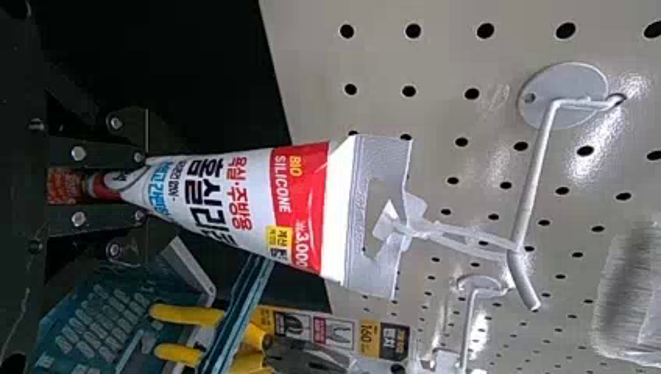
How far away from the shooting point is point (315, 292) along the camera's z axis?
38.4cm

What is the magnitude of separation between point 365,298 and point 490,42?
26.6 centimetres

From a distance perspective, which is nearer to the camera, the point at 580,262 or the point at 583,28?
the point at 583,28

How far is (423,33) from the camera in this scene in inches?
5.71

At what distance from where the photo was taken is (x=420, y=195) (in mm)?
215

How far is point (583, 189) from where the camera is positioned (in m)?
0.181

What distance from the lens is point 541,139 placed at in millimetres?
134

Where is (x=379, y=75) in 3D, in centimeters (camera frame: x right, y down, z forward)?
(2.4, -5.4, 16.4)

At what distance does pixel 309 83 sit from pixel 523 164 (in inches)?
4.79

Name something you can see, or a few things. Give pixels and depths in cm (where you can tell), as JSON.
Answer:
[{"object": "thin white tie", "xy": [437, 232]}, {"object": "white hook", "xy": [538, 164], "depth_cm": 12.8}]

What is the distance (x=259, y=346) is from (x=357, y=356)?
7.1cm

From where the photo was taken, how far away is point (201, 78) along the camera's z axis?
0.196m

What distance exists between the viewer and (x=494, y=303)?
11.37 inches

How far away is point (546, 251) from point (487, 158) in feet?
0.308

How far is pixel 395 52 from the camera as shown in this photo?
0.154 m

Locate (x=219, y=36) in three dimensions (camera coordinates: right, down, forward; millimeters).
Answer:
(-58, -78, 174)

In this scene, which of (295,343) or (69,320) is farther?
(69,320)

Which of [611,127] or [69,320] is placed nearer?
[611,127]
